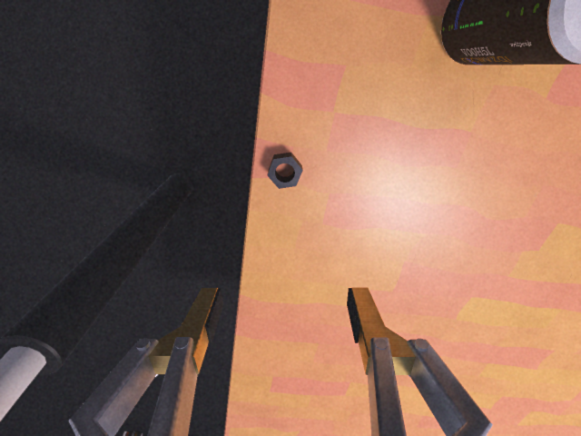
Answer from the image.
Q1. up or down, end-effector frame, gripper line to the can at (512, 32), how far
[A] 11.8 cm down
[B] 11.8 cm up
A1. B

Q2. Is the target, the can at (512, 32), left or right of where the fingers are?
[A] left
[B] right
A2. B

Q3. Distance, please: fingertips to the nut at (288, 179).
[A] 17.8 cm
[B] 9.7 cm
A3. A

Q4. how much to nudge the hand left or right for the spot at (320, 361)
[A] 4.7 cm to the right
[B] 4.7 cm to the left
A4. A

Q5. What movement along the gripper's own three axes takes its tips to the spot at (397, 51)?
[A] 9.5 cm to the right / 11.1 cm down / 19.1 cm forward
[B] 9.5 cm to the left / 11.1 cm down / 19.1 cm forward
[C] 9.5 cm to the left / 11.1 cm up / 19.1 cm forward
[D] 9.5 cm to the right / 11.1 cm up / 19.1 cm forward
A5. D

Q6. How far away along the pointing direction is the can at (512, 32) from the gripper fingertips?
[A] 21.4 cm
[B] 10.1 cm
A6. B

Q7. What move in the gripper's own frame would carry the fingertips to the spot at (471, 100)?
[A] 17.5 cm to the right / 7.0 cm up / 19.4 cm forward
[B] 17.5 cm to the left / 7.0 cm up / 19.4 cm forward
[C] 17.5 cm to the left / 7.0 cm down / 19.4 cm forward
[D] 17.5 cm to the right / 7.0 cm down / 19.4 cm forward
A7. A

Q8. After going 30 cm forward, am I still short of the spot at (320, 361)?
[A] No
[B] Yes
A8. A

